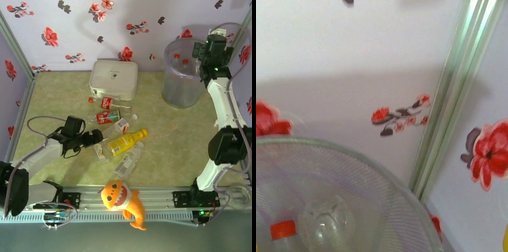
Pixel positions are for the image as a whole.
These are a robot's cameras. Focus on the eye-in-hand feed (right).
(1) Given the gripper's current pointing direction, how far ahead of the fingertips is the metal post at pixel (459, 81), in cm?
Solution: 29.8
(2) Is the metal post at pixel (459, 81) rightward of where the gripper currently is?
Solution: Yes
